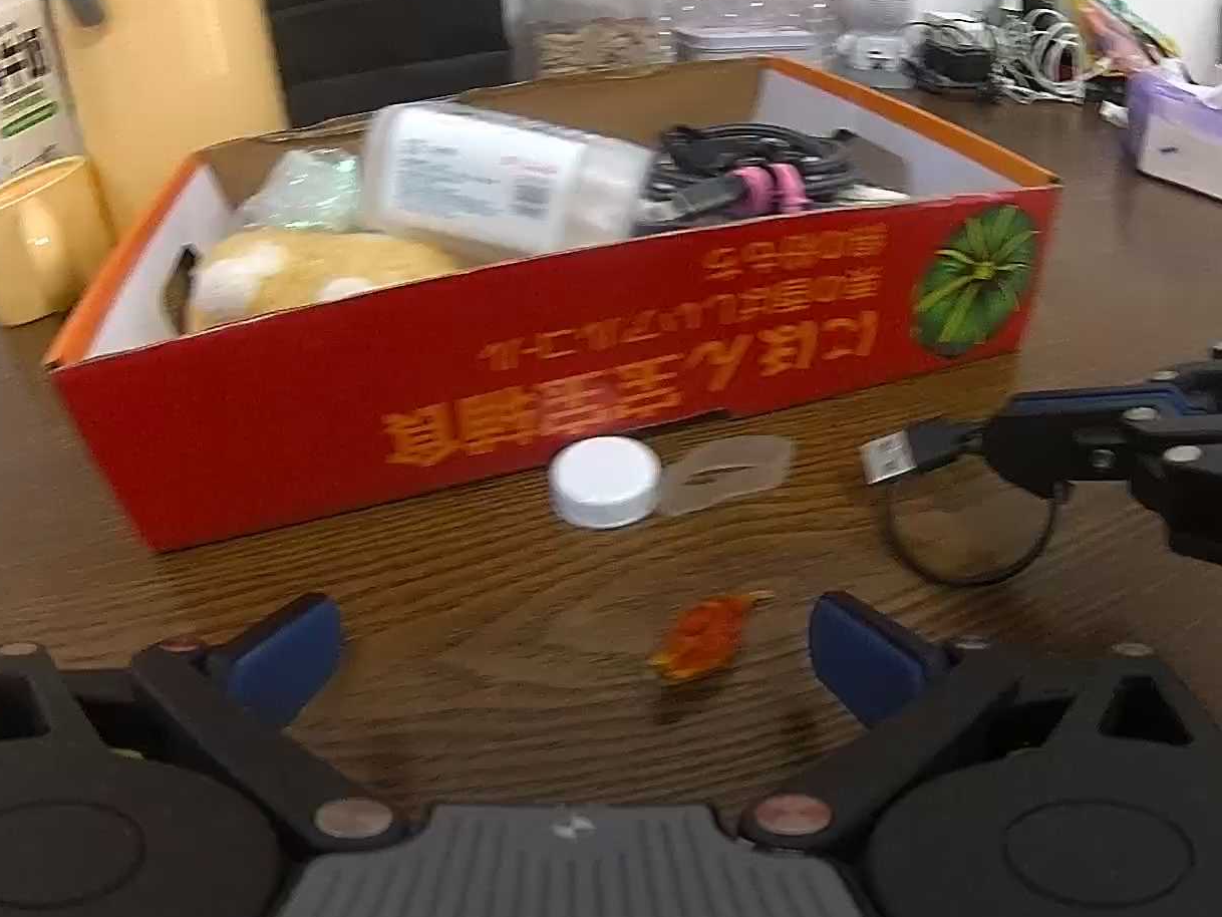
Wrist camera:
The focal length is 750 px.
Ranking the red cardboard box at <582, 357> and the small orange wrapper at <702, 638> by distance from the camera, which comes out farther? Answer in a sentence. Of the two, the red cardboard box at <582, 357> and the small orange wrapper at <702, 638>, the farther is the red cardboard box.
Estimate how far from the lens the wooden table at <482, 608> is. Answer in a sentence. From the viewpoint of this photo, the wooden table at <482, 608> is 18.6 centimeters away.
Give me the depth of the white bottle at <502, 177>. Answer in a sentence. The z-distance from the camera to the white bottle at <502, 177> is 20.4 centimeters.
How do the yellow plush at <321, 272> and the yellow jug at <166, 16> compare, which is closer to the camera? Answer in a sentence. In this photo, of the yellow plush at <321, 272> and the yellow jug at <166, 16>, the one closer to the camera is the yellow plush.
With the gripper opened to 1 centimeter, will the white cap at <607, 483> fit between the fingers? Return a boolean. false
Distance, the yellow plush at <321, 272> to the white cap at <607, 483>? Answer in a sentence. The yellow plush at <321, 272> and the white cap at <607, 483> are 10.2 centimeters apart.
